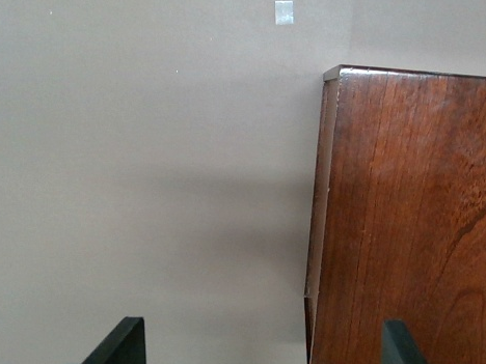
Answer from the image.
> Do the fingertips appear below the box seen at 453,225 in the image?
yes
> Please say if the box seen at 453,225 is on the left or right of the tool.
right
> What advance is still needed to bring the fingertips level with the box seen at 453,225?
roughly 21.8 cm
